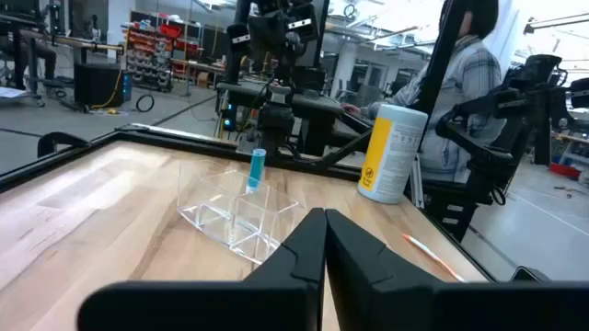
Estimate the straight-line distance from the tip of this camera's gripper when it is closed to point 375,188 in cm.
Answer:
45.0

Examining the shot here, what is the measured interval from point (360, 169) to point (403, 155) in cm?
12.5

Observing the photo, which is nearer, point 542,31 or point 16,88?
point 16,88

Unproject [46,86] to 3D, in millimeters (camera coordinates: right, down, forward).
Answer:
(-2646, -860, 3113)

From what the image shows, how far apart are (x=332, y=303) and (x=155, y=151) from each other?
15.23 inches

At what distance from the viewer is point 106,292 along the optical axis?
3.6 cm

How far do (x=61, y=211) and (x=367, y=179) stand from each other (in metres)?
0.45

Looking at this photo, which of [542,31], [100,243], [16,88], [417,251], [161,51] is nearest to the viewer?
[100,243]

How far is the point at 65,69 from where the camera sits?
3334mm

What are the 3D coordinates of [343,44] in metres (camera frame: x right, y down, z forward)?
(0.546, -1.452, 3.486)

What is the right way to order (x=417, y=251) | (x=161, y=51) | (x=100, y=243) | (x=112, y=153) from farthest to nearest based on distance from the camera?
(x=161, y=51) > (x=112, y=153) > (x=417, y=251) > (x=100, y=243)

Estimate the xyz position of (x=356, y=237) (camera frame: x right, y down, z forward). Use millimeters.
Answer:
(16, 19, 81)

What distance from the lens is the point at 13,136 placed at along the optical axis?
205.7 cm

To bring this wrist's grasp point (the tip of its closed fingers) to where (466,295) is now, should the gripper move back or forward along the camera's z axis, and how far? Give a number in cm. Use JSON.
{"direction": "back", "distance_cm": 7.4}

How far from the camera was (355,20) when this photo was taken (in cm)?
352.4

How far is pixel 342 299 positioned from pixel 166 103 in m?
3.72

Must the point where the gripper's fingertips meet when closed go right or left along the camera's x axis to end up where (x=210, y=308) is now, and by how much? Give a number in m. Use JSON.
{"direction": "left", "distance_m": 0.021}

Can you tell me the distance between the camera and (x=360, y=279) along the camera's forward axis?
0.07 meters

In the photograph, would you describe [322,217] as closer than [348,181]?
Yes

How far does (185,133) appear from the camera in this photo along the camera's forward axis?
1.981 ft

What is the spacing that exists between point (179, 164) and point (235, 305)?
483mm

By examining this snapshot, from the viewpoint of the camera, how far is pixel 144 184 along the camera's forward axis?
0.41 meters

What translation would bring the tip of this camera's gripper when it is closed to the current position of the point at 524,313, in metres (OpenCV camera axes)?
(0.018, -0.001, -0.074)

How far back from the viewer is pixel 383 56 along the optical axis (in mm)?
3473

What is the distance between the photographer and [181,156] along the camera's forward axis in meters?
0.51

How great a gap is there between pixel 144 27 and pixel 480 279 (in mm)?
4379

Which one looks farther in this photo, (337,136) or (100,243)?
(337,136)
